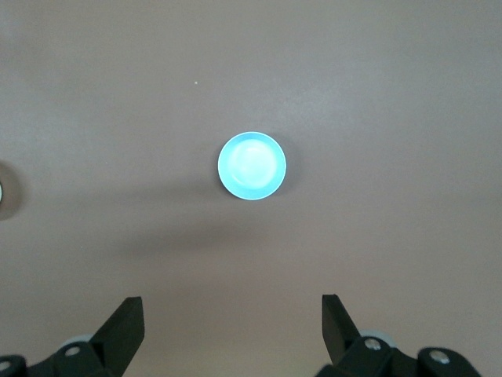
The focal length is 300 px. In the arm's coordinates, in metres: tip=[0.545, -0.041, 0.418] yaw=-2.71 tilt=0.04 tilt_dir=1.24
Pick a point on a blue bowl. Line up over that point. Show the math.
Blue bowl: at (252, 161)
Where the gripper would land: (251, 188)
Gap right in the image: about 0.001 m
Gap up in the image: about 0.051 m
Image right, in the arm's axes = (cos(yaw), sin(yaw)) = (cos(-2.71), sin(-2.71)) = (-0.908, -0.418)
Image up, in the arm's axes = (-sin(yaw), cos(yaw)) = (0.418, -0.908)
Move = gap right * image right + gap up * image up = 0.001 * (-0.908, -0.418) + 0.051 * (0.418, -0.908) = (0.020, -0.047) m
Target = tip + move = (0.545, -0.041) + (0.020, -0.047) = (0.565, -0.088) m
Length of the move = sqrt(0.020^2 + (-0.047)^2) = 0.051 m
Already lined up (within 0.02 m)? 0.051 >= 0.02, so no
